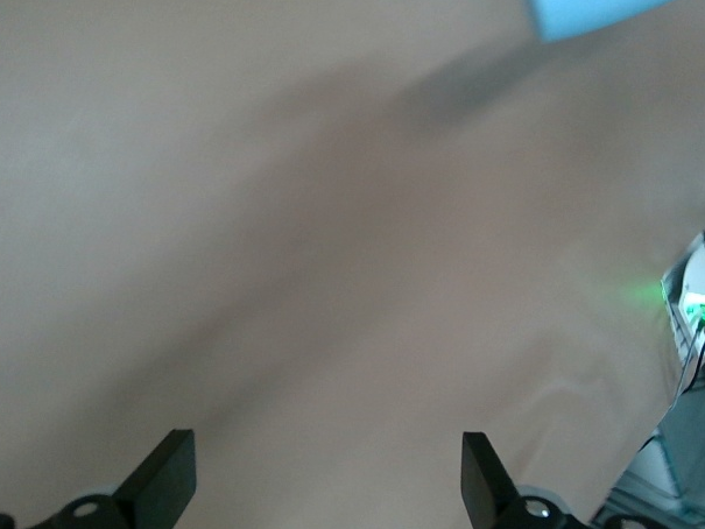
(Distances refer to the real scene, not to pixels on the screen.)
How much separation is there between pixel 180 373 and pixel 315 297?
0.524ft

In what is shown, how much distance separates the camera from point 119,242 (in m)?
0.413

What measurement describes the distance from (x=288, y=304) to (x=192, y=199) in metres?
0.147

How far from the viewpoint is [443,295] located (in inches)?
23.56

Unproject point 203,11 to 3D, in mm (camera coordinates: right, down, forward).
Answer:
(-142, -242, 431)

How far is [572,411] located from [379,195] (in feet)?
1.709

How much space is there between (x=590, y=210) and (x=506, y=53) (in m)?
0.293

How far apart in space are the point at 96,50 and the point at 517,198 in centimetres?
53.6

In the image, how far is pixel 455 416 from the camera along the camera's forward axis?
624 millimetres

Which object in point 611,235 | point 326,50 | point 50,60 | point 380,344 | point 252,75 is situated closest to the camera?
point 50,60

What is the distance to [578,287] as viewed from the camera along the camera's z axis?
28.86 inches

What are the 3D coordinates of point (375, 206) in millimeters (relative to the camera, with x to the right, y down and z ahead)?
(28, -68, 539)

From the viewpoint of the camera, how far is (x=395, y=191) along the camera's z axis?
0.550 m

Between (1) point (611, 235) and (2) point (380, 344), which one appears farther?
(1) point (611, 235)

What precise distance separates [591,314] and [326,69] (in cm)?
58.7

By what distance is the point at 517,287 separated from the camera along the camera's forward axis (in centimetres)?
66.5

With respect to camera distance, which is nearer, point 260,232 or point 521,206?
point 260,232

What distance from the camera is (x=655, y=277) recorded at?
2.768 ft

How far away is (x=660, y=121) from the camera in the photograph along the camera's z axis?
2.656ft

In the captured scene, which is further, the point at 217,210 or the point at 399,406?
the point at 399,406

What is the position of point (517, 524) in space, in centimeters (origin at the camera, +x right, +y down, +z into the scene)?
(3.6, 5.7, 9.7)

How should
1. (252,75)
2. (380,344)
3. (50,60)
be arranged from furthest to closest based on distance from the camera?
1. (380,344)
2. (252,75)
3. (50,60)

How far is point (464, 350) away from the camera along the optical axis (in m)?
0.623
